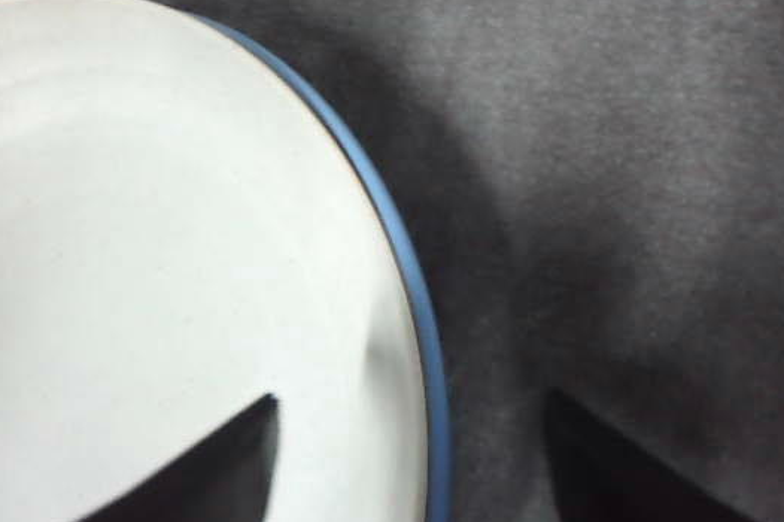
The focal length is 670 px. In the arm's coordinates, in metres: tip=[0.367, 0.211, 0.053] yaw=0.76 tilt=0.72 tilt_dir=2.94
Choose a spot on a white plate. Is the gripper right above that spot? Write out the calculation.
White plate: pixel (142, 269)
Where the gripper would land: (413, 414)
Offset right in the image ~ -0.079 m
Offset up in the image ~ 0.034 m
Image right, in the arm's axes = (cos(yaw), sin(yaw)) = (cos(0.76), sin(0.76)) = (0.725, 0.689)
Image up, in the arm's axes = (-sin(yaw), cos(yaw)) = (-0.689, 0.725)
Move = offset right * image right + offset up * image up = -0.079 * (0.725, 0.689) + 0.034 * (-0.689, 0.725) = (-0.081, -0.030) m
Target = tip + move = (0.367, 0.211) + (-0.081, -0.030) = (0.286, 0.181) m
Distance to move = sqrt((-0.081)**2 + (-0.030)**2) = 0.086 m
Lined up (within 0.02 m)? 0.086 >= 0.02, so no
